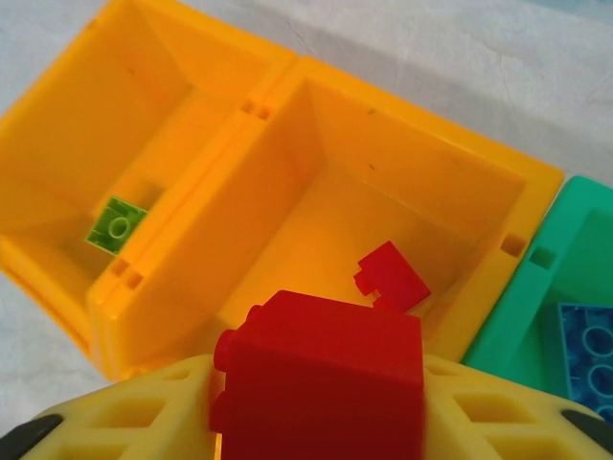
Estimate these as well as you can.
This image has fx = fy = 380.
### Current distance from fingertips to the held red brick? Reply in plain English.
From the fingertips, the distance to the held red brick comes to 2.5 centimeters.

